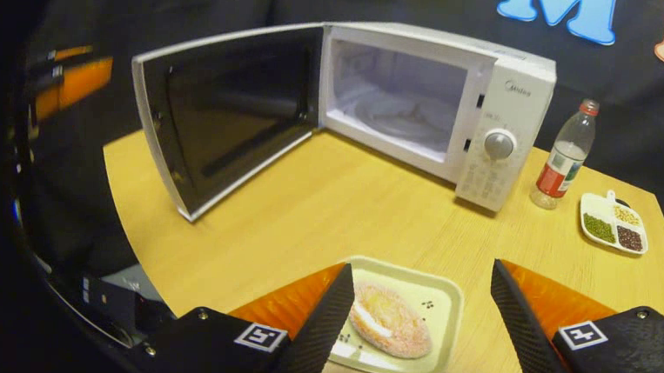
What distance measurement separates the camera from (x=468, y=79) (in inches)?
12.20

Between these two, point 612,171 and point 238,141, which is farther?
point 612,171

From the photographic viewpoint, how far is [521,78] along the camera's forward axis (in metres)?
0.24

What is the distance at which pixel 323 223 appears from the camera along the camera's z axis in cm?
37.3

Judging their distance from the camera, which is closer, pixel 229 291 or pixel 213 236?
pixel 229 291

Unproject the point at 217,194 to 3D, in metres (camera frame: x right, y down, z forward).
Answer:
(-0.170, 0.017, 0.383)

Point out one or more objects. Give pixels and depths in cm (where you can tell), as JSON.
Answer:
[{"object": "water bottle", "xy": [564, 159]}, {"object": "round wooden table", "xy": [316, 216], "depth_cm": 38.3}, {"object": "food", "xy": [388, 323], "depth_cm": 23.1}, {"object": "pale rectangular tray", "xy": [442, 320], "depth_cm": 25.1}, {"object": "microwave oven", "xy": [433, 103]}]

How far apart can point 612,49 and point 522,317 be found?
797 mm

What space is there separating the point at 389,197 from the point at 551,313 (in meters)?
0.35

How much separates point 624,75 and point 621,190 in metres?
0.36

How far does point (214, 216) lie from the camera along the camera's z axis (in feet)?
1.23

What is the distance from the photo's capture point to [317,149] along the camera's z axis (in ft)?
1.70

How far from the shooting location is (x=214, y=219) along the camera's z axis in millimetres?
369

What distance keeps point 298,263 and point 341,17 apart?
0.90 metres

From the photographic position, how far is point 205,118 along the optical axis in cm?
32.5

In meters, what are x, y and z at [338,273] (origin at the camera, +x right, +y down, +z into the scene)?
(0.001, 0.052, 0.144)

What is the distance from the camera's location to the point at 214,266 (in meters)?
0.31

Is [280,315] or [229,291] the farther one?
[229,291]
